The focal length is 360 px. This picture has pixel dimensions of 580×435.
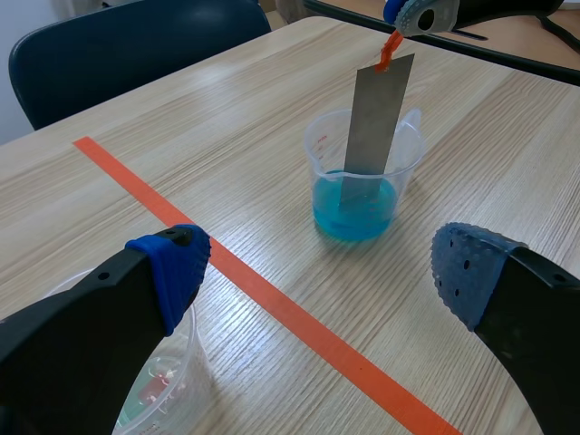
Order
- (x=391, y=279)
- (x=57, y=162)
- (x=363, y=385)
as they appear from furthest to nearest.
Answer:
(x=57, y=162) > (x=391, y=279) > (x=363, y=385)

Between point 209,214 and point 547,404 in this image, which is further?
point 209,214

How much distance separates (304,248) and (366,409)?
13.5 cm

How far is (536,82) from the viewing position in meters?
0.51

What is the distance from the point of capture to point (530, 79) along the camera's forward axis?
0.51 metres

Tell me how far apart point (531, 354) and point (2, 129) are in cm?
148.4

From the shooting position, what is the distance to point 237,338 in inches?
10.15

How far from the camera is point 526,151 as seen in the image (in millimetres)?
400

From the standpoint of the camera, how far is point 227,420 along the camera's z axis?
0.22m

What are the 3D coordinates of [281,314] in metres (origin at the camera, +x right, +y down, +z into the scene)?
(-0.009, 0.068, 0.270)

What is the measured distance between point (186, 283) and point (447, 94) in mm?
494

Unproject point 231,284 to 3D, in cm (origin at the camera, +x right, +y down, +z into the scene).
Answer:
(-5.0, 4.8, 28.9)

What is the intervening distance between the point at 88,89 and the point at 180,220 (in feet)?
1.03

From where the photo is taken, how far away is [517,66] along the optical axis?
0.55 metres

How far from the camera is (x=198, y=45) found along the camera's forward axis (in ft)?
1.97

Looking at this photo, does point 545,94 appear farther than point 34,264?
Yes

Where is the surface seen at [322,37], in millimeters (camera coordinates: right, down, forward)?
(52, -335, 631)

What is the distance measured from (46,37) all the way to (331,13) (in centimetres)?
51.6

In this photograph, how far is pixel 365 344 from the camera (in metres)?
0.25

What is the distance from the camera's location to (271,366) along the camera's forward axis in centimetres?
24.4

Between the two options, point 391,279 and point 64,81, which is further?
point 64,81

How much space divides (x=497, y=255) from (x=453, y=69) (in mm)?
544

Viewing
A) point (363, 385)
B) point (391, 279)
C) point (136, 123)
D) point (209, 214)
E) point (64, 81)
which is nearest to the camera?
point (363, 385)
